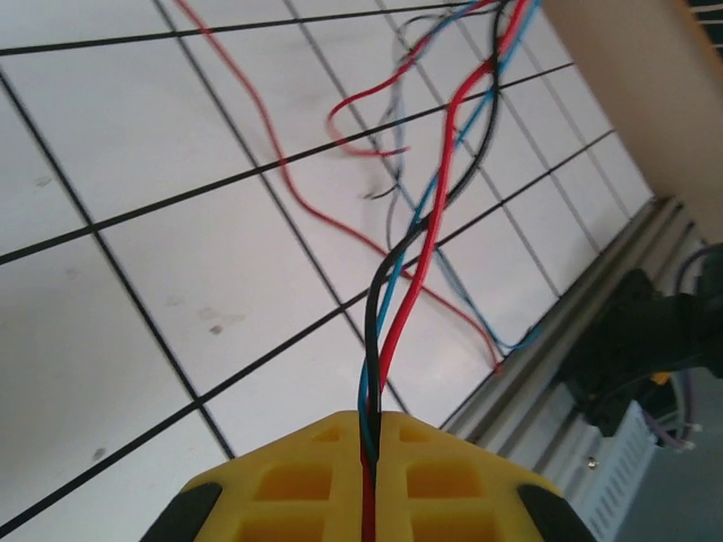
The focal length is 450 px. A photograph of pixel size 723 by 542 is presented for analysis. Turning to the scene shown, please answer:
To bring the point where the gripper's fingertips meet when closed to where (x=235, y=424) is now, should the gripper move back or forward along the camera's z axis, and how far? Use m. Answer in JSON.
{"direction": "forward", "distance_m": 0.130}

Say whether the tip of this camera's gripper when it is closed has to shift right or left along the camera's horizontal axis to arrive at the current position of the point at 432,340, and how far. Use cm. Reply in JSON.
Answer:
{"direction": "right", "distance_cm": 4.8}

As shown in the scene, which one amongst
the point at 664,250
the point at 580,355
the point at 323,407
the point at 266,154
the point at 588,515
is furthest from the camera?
the point at 664,250

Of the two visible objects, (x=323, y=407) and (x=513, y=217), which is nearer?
(x=323, y=407)

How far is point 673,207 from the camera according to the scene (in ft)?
1.94

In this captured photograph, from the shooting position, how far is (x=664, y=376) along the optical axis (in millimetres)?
447

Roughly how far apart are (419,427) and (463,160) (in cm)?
33.8

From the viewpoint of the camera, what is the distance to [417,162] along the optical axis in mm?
355

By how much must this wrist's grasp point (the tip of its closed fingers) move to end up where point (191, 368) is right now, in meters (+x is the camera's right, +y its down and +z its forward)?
(-0.085, 0.013, 0.128)

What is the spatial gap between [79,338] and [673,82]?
69.2cm

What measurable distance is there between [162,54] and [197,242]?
0.398 ft

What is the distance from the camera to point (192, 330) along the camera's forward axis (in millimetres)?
227

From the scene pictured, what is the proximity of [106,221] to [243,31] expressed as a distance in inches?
6.68

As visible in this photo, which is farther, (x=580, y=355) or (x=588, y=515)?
(x=580, y=355)

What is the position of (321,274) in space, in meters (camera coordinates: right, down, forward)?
(-0.023, 0.001, 0.277)

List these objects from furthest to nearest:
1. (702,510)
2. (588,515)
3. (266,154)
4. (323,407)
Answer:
1. (702,510)
2. (588,515)
3. (266,154)
4. (323,407)

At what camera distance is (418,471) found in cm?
7.2

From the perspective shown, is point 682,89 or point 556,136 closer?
point 556,136

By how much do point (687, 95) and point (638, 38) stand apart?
0.09m

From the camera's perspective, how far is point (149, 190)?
238mm

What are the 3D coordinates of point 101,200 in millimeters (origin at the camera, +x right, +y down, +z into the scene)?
(-130, -37, 224)

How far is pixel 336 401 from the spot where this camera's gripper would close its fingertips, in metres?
0.17

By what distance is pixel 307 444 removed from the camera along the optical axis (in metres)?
0.08

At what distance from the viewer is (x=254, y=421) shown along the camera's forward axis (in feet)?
0.75

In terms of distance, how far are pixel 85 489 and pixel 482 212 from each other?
0.33 meters

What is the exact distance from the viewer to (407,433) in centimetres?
8.2

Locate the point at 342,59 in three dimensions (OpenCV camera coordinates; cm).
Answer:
(-1.3, -16.7, 34.8)
